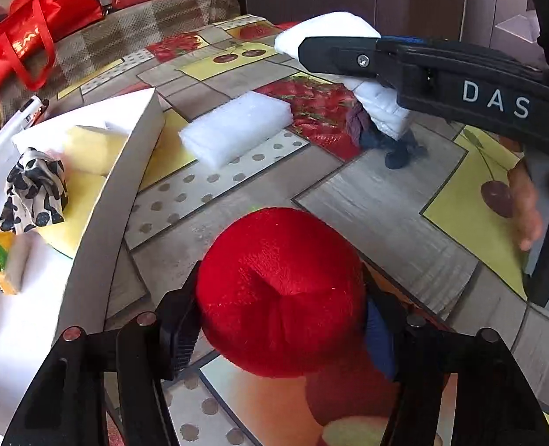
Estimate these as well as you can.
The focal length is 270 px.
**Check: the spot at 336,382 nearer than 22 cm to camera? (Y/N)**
Y

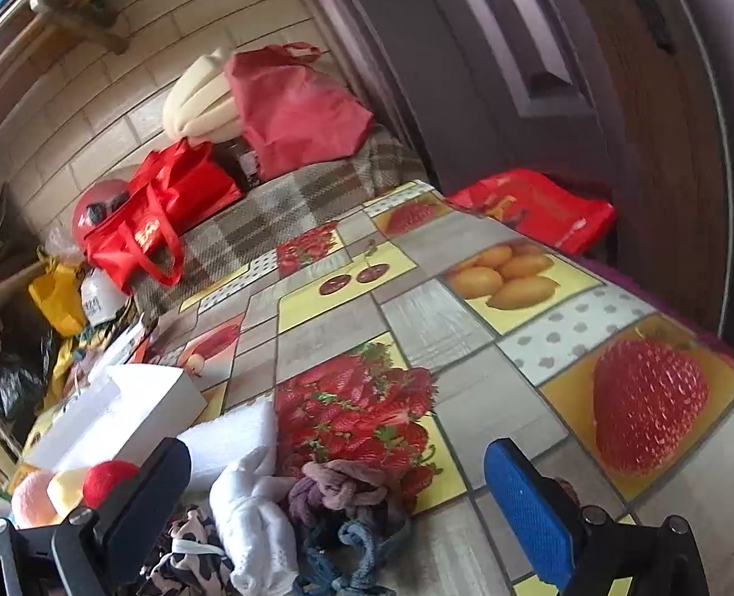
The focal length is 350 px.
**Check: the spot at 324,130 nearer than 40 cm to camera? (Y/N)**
N

